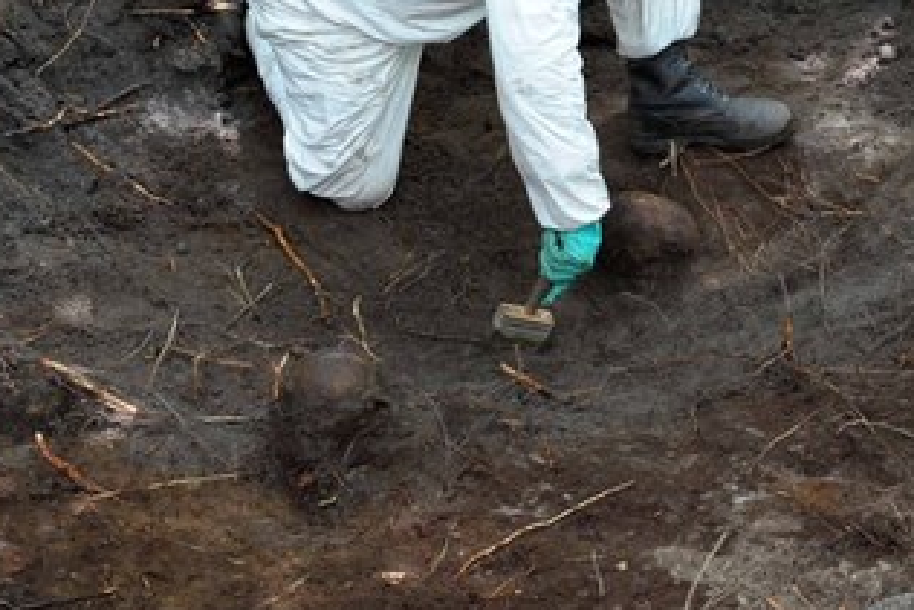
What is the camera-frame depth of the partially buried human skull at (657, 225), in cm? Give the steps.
Opposite edges: (603, 235), (701, 235)
Physical size parallel to the image plane ≈ 23.6 cm
Size in pixels = 701 - 603 = 98 px
Focal length ≈ 1870 px
Depth = focal length * physical size / size in pixels = 1870 * 23.6 / 98 = 450.3 cm
